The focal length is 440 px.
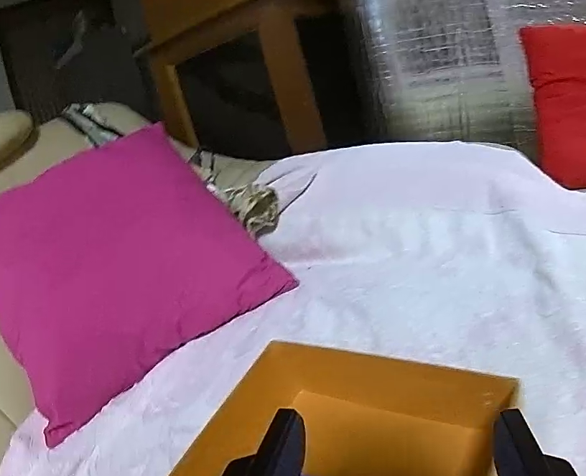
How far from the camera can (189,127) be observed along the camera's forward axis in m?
1.111

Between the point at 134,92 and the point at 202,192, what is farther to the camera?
the point at 134,92

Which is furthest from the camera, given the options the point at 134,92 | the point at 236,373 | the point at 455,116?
the point at 134,92

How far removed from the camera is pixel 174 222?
58.3 centimetres

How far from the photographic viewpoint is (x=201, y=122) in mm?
1100

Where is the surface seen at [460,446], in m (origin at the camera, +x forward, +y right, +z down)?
(0.260, 0.111, 0.142)

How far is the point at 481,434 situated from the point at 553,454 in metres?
0.054

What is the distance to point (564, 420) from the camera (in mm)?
247

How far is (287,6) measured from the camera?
2.887 feet

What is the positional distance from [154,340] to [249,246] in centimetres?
18.3

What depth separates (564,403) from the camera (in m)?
0.259

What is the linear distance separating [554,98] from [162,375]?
822mm

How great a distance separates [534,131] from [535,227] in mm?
558

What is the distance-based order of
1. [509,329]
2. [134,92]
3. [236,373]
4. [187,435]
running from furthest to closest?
[134,92] → [236,373] → [187,435] → [509,329]

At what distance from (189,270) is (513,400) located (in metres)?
0.426

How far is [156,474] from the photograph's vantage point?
14.02 inches

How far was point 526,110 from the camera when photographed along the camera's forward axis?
0.894 metres

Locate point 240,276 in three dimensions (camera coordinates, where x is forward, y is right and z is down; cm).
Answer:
(56.9, -6.8, 4.9)

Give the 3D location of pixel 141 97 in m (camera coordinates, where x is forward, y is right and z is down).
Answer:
(4.342, -1.644, -1.502)

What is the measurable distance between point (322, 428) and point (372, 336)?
12.0 centimetres

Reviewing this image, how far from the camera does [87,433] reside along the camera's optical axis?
0.446m

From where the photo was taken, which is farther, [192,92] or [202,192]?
[192,92]

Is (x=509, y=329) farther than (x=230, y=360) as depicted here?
No
